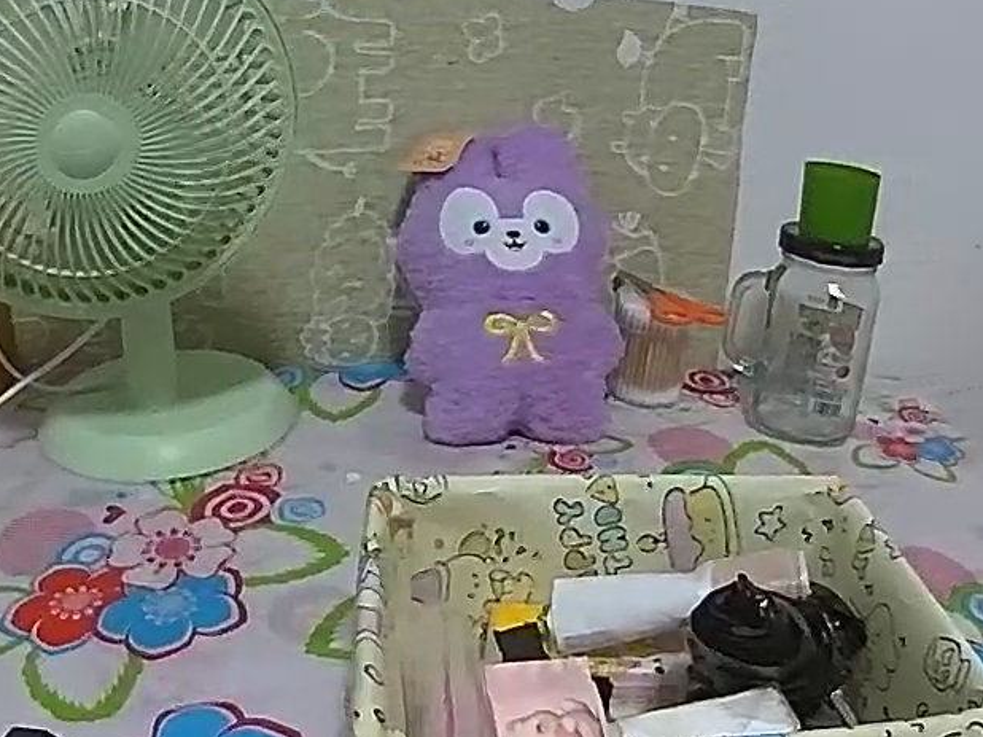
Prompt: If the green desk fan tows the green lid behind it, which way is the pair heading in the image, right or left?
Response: left

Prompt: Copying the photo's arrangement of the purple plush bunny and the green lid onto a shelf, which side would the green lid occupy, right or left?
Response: right

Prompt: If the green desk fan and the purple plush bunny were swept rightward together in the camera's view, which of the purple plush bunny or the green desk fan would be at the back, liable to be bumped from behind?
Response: the green desk fan

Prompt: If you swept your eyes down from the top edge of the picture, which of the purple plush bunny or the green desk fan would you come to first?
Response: the green desk fan

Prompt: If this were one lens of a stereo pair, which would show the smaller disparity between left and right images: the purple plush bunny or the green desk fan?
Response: the purple plush bunny

